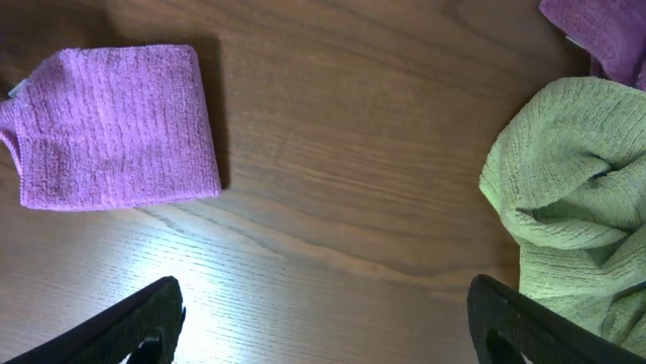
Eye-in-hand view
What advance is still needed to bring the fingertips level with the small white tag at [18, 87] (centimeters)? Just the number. 18.7
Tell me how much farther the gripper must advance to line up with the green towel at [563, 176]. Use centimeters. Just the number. 17.6
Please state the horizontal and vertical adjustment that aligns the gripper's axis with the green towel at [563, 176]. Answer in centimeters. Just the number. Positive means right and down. (20.1, 3.7)
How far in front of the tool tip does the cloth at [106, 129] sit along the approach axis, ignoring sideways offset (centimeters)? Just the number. 18.2
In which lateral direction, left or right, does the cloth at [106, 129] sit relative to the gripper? left
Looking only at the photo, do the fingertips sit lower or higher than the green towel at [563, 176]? lower
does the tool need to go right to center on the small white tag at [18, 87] nope
